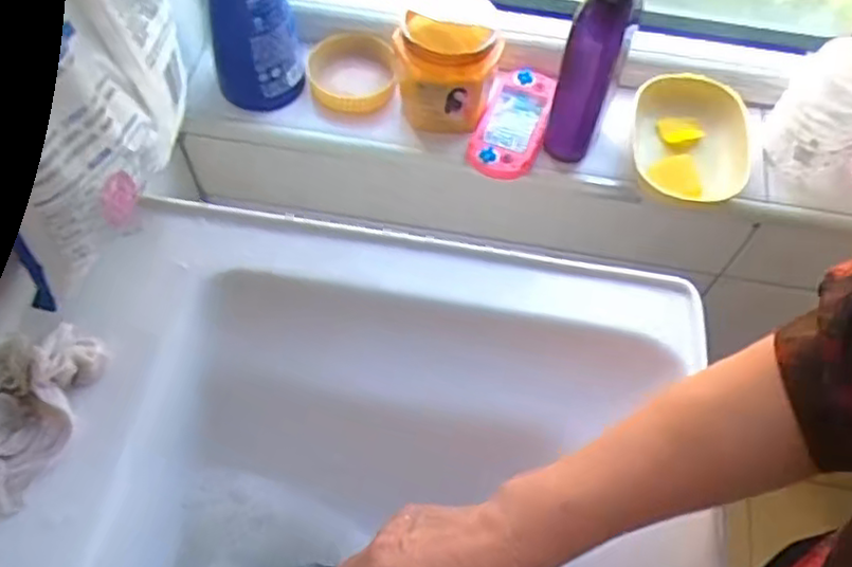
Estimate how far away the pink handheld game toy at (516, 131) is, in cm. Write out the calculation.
Edge pixels: (537, 71), (489, 178)
Actual size ~ 11.6 cm
Size in pixels = sqrt((537 - 489)**2 + (178 - 71)**2) = 117 px
Focal length ~ 700 px
Distance from the camera = focal length * actual size / size in pixels = 700 * 11.6 / 117 = 69.4 cm
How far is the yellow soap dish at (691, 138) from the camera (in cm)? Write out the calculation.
Edge pixels: (691, 74), (691, 204)
Actual size ~ 12.7 cm
Size in pixels = 204 - 74 = 130 px
Distance from the camera = focal length * actual size / size in pixels = 700 * 12.7 / 130 = 68.4 cm
